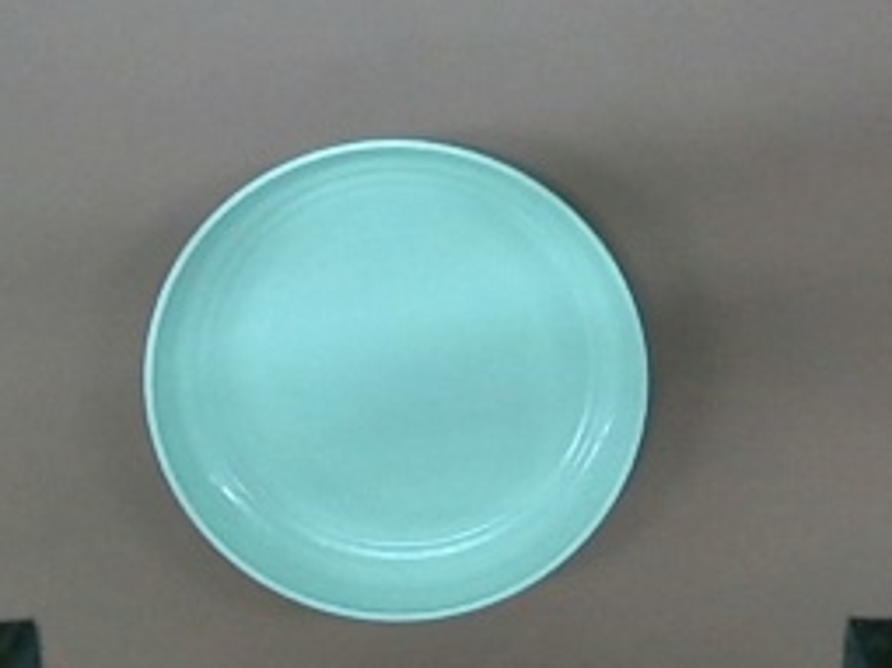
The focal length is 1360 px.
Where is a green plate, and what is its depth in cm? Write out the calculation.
Location: (393, 382)
Endpoints: (145, 379), (645, 379)
Size in the image = 645 - 145 = 500 px
Actual size ≈ 19.8 cm
Distance from the camera = focal length × actual size / size in the image = 1360 × 19.8 / 500 = 53.9 cm
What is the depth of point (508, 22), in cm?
53.9
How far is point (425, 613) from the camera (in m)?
0.55
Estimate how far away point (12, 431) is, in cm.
55.6
